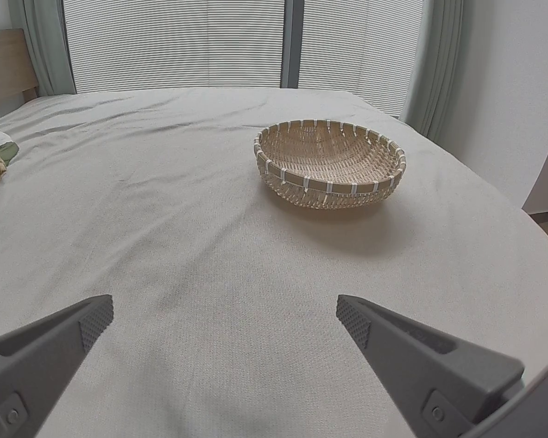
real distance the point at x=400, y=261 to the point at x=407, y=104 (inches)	57
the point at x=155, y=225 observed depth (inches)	13
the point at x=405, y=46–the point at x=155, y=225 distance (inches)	69
